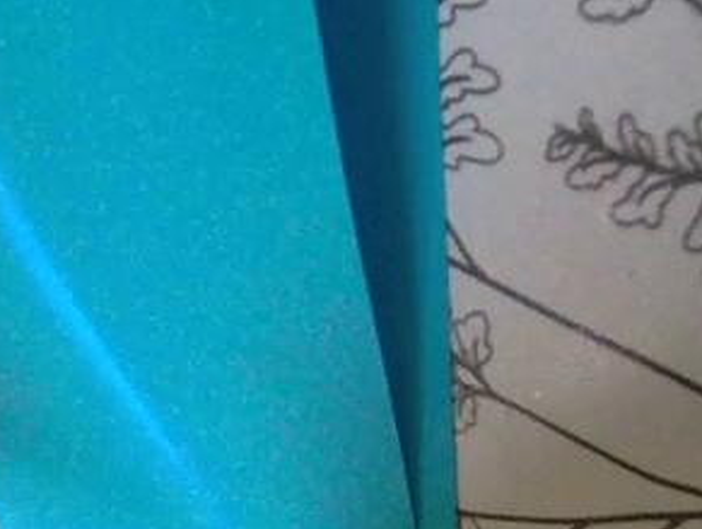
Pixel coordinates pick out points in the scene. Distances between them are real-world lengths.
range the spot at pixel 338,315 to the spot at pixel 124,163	2.8 cm
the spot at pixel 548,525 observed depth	6.4 cm
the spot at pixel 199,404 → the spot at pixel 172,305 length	1.0 cm
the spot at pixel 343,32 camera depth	6.3 cm
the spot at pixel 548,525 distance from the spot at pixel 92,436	6.7 cm
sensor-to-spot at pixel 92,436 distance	11.3 cm
